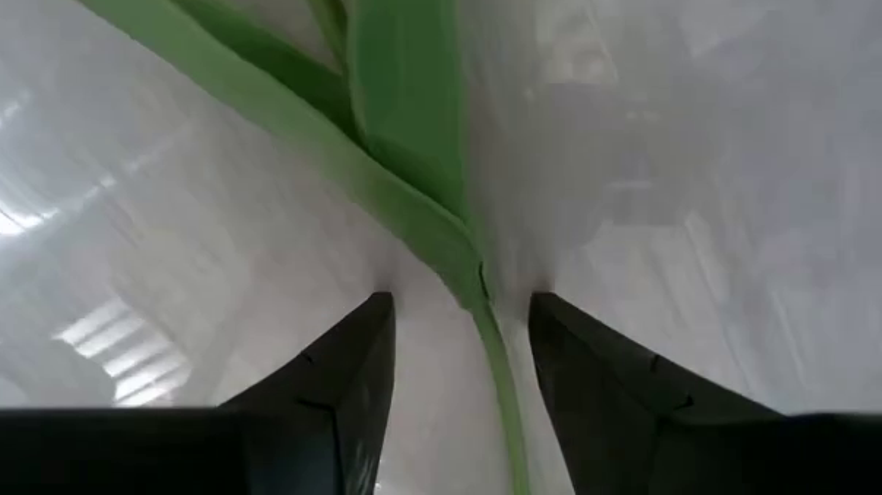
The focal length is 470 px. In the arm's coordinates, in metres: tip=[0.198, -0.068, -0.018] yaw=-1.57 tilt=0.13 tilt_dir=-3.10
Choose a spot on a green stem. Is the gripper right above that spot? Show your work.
Green stem: at (498, 367)
Going straight down, the gripper lands at: (468, 316)
Gap right in the image: about 0.007 m
Gap up in the image: about -0.008 m
Image right, in the arm's axes = (cos(yaw), sin(yaw)) = (cos(-1.57), sin(-1.57)) = (0.001, -1.000)
Image up, in the arm's axes = (-sin(yaw), cos(yaw)) = (1.000, 0.001)
Move = gap right * image right + gap up * image up = 0.007 * (0.001, -1.000) + (-0.008) * (1.000, 0.001) = (-0.008, -0.007) m
New position = tip + move = (0.198, -0.068) + (-0.008, -0.007) = (0.190, -0.075) m
Length of the move = sqrt((-0.008)^2 + (-0.007)^2) = 0.011 m
Lined up (within 0.02 m)? 0.011 < 0.02, so yes
